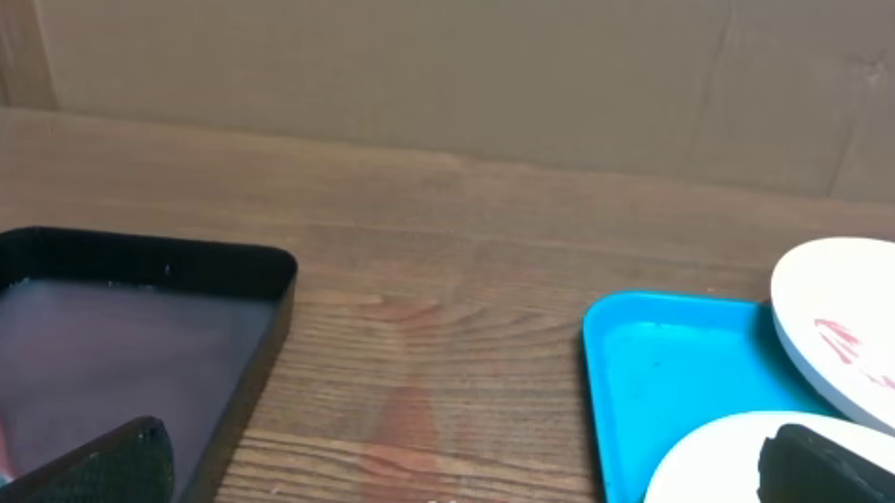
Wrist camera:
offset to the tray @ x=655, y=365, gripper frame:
11.3 centimetres right, then 15.8 centimetres down, then 22.4 centimetres forward
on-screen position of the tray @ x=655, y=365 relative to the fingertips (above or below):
above
